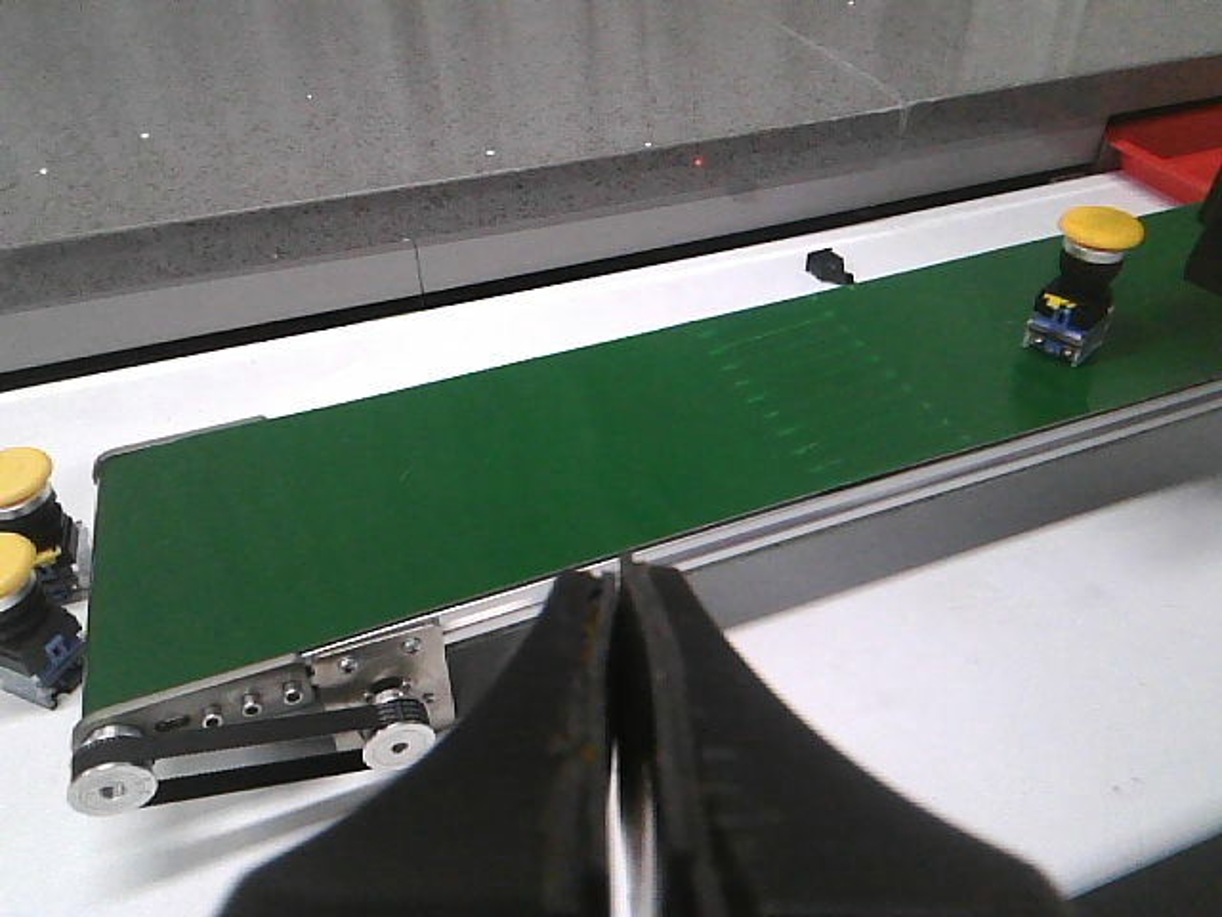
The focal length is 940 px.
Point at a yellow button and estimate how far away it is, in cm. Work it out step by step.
Pixel: (1096, 228)
Edge pixels: (1062, 229), (1144, 229)
Size in pixels = 1144 - 1062 = 82 px
Actual size: about 3.9 cm
Distance = focal length * actual size / size in pixels = 940 * 3.9 / 82 = 44.7 cm
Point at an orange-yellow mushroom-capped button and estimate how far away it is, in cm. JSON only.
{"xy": [20, 553], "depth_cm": 39.6}
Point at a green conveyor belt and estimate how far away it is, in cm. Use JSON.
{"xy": [264, 539], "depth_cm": 40.3}
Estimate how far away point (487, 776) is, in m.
0.068
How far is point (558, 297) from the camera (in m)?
0.687
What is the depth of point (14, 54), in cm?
83.8
